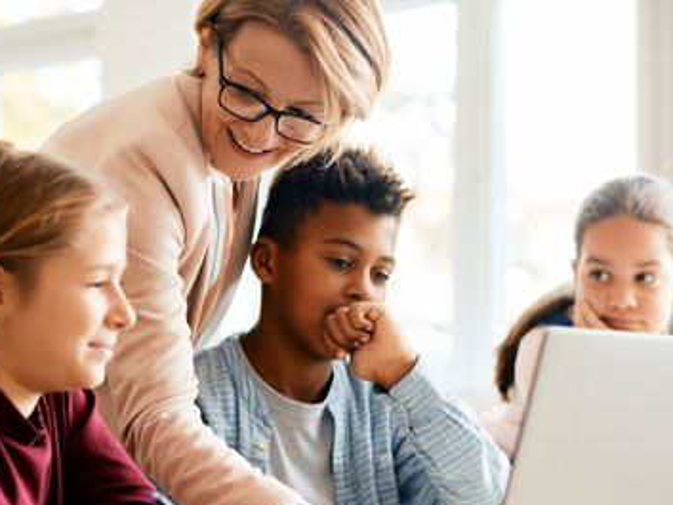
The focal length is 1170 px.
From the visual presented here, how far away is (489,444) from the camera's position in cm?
168

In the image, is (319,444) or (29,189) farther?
(319,444)

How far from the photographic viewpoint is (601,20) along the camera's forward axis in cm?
382

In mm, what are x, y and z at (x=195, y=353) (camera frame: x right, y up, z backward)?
(-224, -161, -1845)

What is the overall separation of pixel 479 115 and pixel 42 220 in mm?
2808

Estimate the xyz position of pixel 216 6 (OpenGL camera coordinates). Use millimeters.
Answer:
(-162, 331, -1580)

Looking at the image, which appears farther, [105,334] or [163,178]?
[163,178]

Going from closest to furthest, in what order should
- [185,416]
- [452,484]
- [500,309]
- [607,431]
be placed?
[607,431]
[185,416]
[452,484]
[500,309]

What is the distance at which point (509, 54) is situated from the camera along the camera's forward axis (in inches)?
155

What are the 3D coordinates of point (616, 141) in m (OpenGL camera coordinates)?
(0.88, 0.35, -3.79)

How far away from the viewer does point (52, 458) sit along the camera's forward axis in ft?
4.18

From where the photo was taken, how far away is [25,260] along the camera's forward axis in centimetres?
120

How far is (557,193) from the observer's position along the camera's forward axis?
3.86 m

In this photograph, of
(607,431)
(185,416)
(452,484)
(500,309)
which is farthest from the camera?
(500,309)

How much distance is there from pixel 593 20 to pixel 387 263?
220 centimetres

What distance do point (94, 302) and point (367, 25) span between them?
59 cm

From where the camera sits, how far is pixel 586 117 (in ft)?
12.6

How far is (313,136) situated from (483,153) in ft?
7.77

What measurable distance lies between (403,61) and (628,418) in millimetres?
3078

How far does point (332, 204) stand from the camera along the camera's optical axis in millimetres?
1901

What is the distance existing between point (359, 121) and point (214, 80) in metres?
0.22

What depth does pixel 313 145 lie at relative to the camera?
1.62m

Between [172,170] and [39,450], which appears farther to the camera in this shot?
[172,170]
